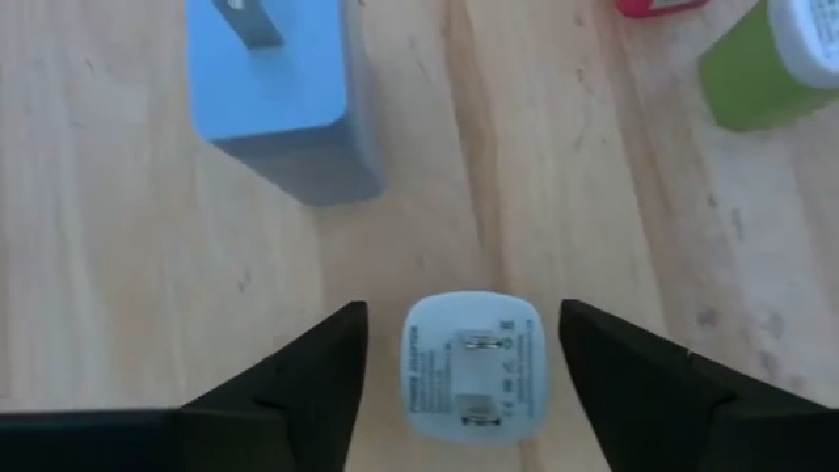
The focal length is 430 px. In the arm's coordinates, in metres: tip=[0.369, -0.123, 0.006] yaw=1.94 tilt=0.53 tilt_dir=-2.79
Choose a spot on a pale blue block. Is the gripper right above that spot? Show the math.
Pale blue block: pixel (279, 91)
Going straight down, the gripper lands at: (458, 314)
Offset right in the image: about -0.034 m
Offset up in the image: about 0.036 m
Image right, in the arm's axes = (cos(yaw), sin(yaw)) = (cos(1.94), sin(1.94)) = (-0.361, 0.933)
Image up, in the arm's axes = (-sin(yaw), cos(yaw)) = (-0.933, -0.361)
Move = offset right * image right + offset up * image up = -0.034 * (-0.361, 0.933) + 0.036 * (-0.933, -0.361) = (-0.021, -0.045) m
New position = tip + move = (0.369, -0.123) + (-0.021, -0.045) = (0.348, -0.168) m
Distance to move = sqrt((-0.021)^2 + (-0.045)^2) = 0.050 m
Lined up (within 0.02 m)? 0.050 >= 0.02, so no
